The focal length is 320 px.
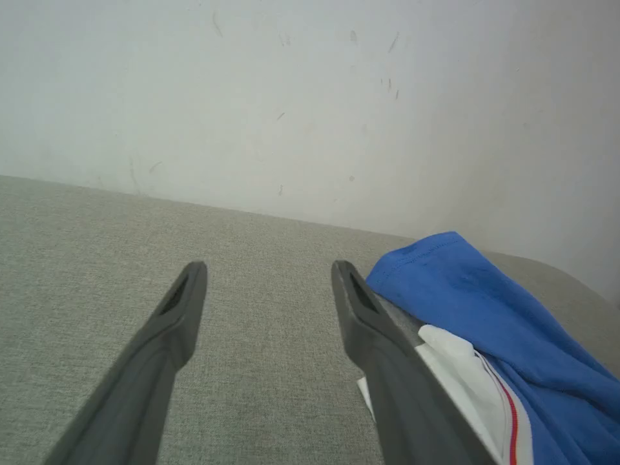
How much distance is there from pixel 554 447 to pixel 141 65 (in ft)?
1.994

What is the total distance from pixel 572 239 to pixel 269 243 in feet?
2.507

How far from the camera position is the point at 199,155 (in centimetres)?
52.9

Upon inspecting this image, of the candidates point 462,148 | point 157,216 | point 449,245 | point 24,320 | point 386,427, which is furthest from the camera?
point 462,148

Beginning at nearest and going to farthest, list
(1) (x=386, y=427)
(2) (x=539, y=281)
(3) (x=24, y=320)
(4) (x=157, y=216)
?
1. (1) (x=386, y=427)
2. (3) (x=24, y=320)
3. (4) (x=157, y=216)
4. (2) (x=539, y=281)

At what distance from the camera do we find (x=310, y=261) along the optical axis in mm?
358

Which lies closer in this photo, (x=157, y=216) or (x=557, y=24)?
(x=157, y=216)

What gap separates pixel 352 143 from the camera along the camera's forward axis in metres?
0.564

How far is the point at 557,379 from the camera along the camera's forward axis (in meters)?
0.262

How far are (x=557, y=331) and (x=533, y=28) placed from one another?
494 millimetres

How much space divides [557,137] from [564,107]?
0.055 m

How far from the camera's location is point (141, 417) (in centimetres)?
5.8

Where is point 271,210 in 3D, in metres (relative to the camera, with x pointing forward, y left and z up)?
(0.606, 0.074, 0.040)

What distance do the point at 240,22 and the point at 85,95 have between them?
261mm

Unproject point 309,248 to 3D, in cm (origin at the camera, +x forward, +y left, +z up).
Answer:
(38.6, 0.1, -1.9)

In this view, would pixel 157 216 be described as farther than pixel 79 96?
No

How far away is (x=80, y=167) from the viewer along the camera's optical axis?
504 millimetres

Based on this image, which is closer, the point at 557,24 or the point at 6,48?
the point at 6,48

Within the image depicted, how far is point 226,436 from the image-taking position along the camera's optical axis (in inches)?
7.02

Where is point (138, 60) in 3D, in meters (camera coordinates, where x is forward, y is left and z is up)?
(0.442, 0.253, 0.255)

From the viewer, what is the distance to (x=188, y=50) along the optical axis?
44.7 centimetres

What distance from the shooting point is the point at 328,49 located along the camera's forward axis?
48.0 centimetres

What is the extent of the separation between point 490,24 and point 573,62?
0.585 feet
